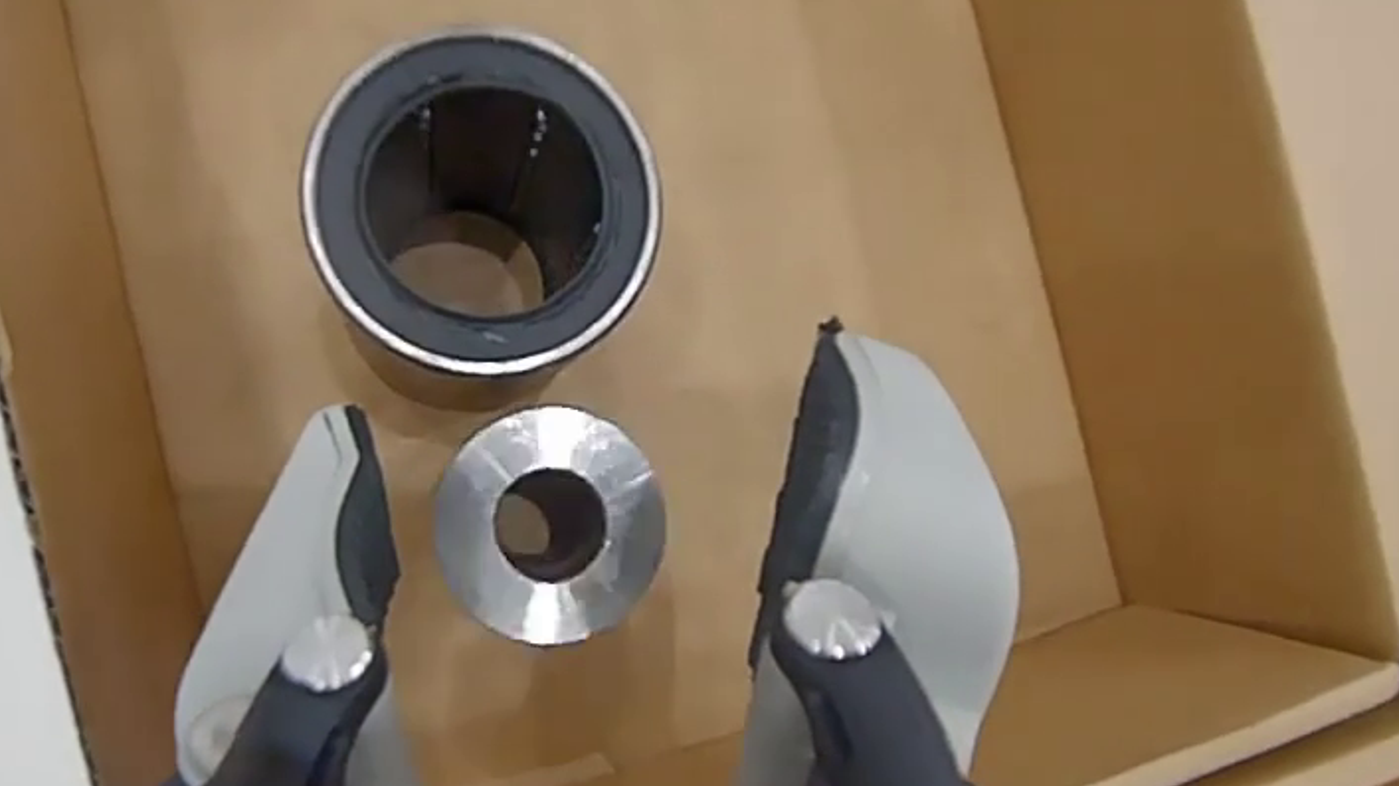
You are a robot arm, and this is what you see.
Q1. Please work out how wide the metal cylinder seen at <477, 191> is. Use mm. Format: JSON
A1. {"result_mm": 50}

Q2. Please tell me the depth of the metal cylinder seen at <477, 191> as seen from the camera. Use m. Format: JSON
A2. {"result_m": 0.180}

